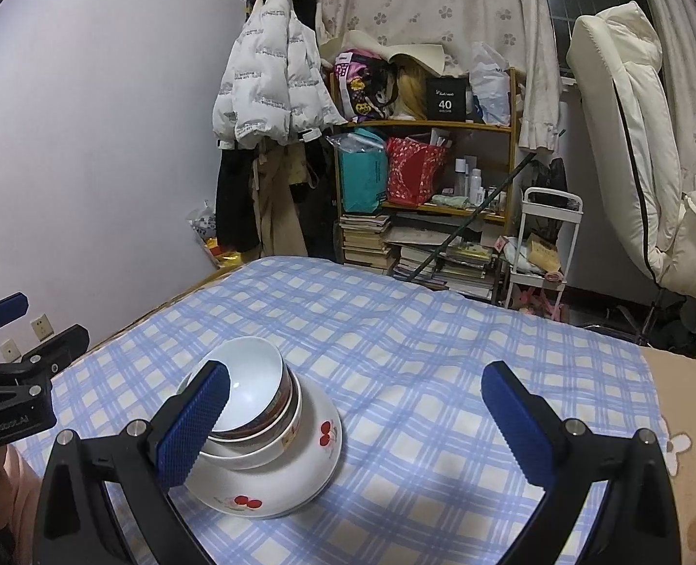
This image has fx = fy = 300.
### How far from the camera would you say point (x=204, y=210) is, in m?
1.223 meters.

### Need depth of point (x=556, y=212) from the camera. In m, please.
0.686 meters.

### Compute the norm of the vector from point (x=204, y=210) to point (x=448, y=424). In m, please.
1.295 meters.

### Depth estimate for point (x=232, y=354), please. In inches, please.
11.5 inches.

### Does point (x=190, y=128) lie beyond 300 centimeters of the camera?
No.

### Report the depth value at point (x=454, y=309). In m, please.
0.490 meters.

